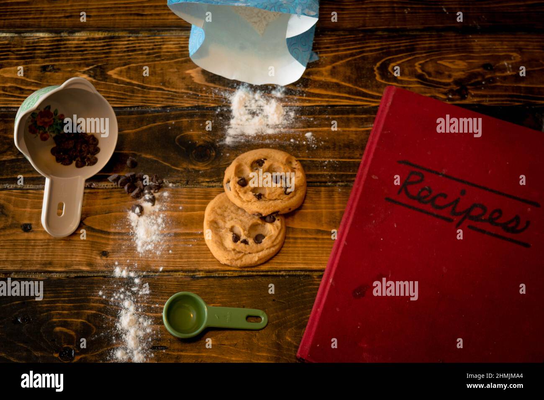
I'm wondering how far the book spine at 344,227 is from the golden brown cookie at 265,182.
79 mm.
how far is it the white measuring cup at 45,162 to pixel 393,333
333 mm.
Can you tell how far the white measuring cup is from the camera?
576 mm.
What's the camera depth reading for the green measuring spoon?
567 mm.
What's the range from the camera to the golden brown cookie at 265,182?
574 mm.
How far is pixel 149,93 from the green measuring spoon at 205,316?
212 mm.
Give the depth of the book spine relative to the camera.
578 mm.
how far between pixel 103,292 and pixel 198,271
85 mm.
